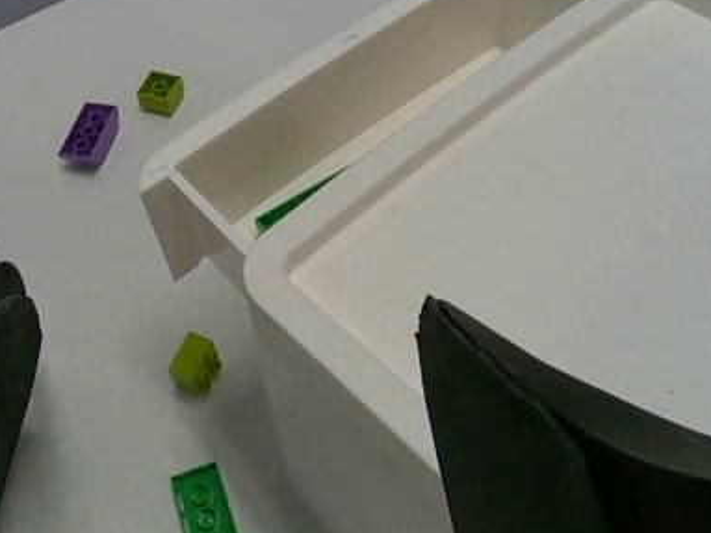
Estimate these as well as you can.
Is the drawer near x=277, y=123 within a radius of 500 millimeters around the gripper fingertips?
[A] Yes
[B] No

[A] Yes

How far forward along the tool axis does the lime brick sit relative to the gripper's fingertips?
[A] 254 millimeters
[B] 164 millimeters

[B] 164 millimeters

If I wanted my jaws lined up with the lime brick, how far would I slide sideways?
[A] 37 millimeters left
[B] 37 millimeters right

[A] 37 millimeters left

